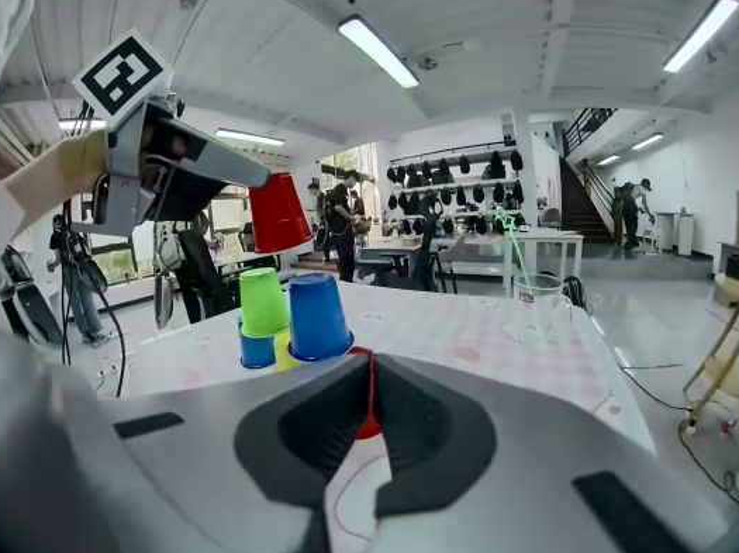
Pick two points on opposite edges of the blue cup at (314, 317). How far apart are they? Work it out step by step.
Real span ~ 5.2 cm
Edges: (290, 317), (344, 317)
Span in pixels = 344 - 290 = 54 px
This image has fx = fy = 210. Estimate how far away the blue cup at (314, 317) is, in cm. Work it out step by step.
Distance = focal length * real span / span in pixels = 210 * 5.2 / 54 = 20.2 cm
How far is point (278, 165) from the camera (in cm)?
460.4
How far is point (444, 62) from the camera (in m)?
2.001
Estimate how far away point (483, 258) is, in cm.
326.7
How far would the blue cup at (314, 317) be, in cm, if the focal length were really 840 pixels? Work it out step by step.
Distance = focal length * real span / span in pixels = 840 * 5.2 / 54 = 80.9 cm
